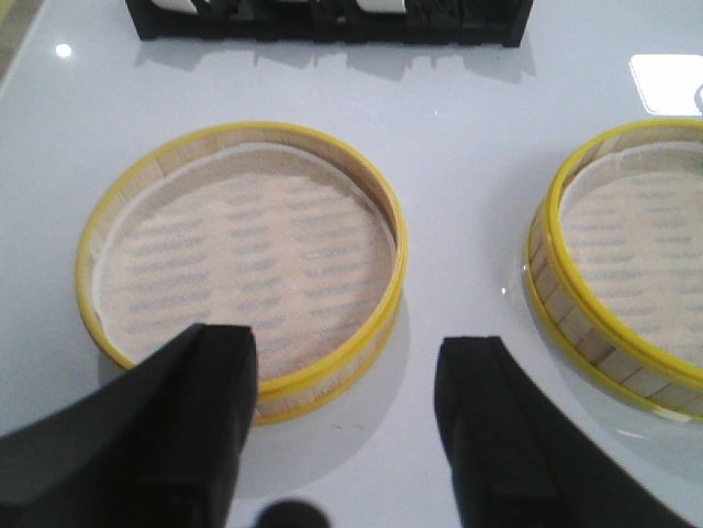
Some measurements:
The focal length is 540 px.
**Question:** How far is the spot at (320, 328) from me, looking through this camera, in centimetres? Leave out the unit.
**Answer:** 36.6

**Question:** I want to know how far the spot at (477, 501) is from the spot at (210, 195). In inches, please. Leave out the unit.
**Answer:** 14.9

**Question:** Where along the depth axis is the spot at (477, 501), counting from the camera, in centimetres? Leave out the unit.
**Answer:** 7.9

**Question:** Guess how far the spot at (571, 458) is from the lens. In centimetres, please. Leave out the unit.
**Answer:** 7.7

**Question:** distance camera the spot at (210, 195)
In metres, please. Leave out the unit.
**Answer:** 0.426

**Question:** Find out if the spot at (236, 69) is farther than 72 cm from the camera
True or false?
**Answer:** false

